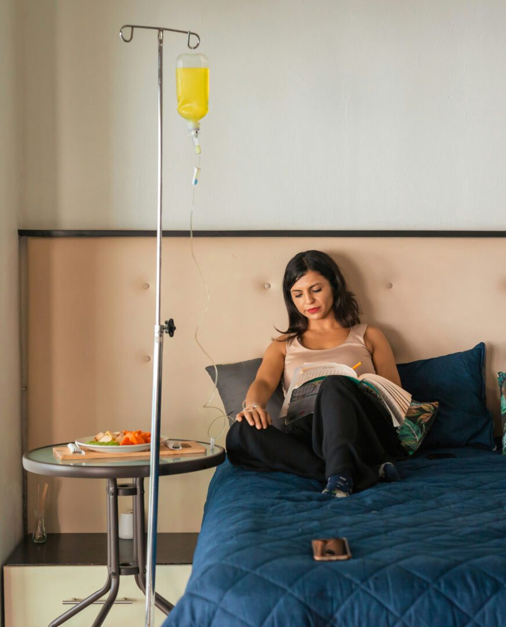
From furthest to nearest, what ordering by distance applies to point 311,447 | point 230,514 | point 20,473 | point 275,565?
point 20,473
point 311,447
point 230,514
point 275,565

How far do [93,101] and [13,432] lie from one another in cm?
122

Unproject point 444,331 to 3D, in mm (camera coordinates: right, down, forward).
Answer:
(703, 67, 2367)

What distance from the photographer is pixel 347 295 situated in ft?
7.64

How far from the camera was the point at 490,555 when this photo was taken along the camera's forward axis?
3.57 feet

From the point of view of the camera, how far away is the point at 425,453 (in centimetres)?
207

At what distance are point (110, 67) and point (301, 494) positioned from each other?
5.60 feet

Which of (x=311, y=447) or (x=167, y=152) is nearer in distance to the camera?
(x=311, y=447)

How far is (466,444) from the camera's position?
2.14 m

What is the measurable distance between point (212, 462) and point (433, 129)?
1.50m

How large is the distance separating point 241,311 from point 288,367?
283 mm

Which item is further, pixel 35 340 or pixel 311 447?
pixel 35 340

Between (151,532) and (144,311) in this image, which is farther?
(144,311)

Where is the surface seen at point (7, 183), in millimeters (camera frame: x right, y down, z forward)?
(-839, -446, 2209)

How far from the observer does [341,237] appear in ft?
7.80

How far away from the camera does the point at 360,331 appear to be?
228 centimetres

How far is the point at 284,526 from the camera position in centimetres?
127

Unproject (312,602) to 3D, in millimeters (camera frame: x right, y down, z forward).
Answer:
(93, 452, 1011)

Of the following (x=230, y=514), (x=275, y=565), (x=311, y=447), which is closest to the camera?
(x=275, y=565)

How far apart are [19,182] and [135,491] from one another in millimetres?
1209

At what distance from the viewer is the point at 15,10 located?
2.31 meters

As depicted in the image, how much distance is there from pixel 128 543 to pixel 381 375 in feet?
3.35

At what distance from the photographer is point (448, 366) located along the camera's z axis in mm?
2271
